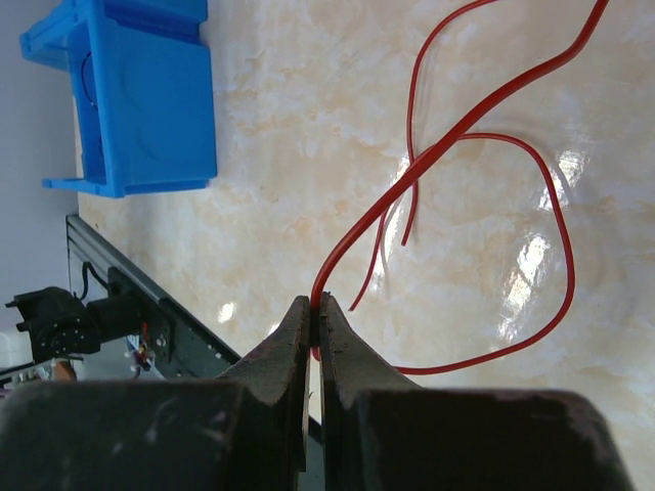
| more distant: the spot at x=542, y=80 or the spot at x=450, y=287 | the spot at x=450, y=287 |
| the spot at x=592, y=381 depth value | 0.22 meters |
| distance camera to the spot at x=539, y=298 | 0.23 meters |
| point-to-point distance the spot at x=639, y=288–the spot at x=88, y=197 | 0.75 meters |
